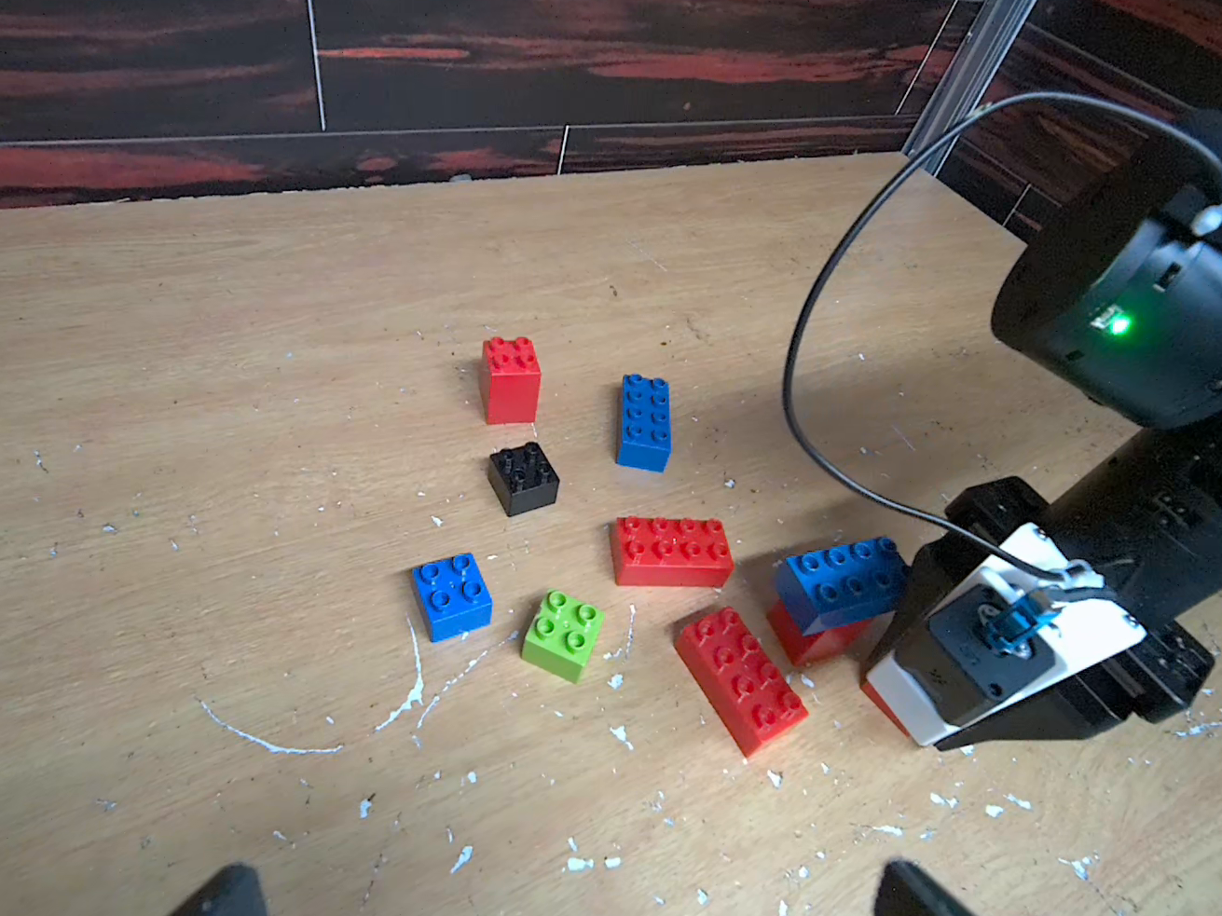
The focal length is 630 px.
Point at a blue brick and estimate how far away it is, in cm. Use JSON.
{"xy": [841, 586], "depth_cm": 30.1}
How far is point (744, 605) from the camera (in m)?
0.356
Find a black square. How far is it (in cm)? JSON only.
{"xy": [524, 477], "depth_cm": 35.7}
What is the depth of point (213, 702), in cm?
28.0
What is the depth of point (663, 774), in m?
0.293
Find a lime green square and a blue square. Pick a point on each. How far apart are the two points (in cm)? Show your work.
Lime green square: at (567, 629), depth ~ 30.8 cm
Blue square: at (449, 582), depth ~ 31.1 cm
Offset in the image plane ~ 6.2 cm
Depth offset = 31.1 - 30.8 = 0.3 cm
Total distance = sqrt(offset in the image plane**2 + depth offset**2) = sqrt(6.2**2 + 0.3**2) = 6.2 cm
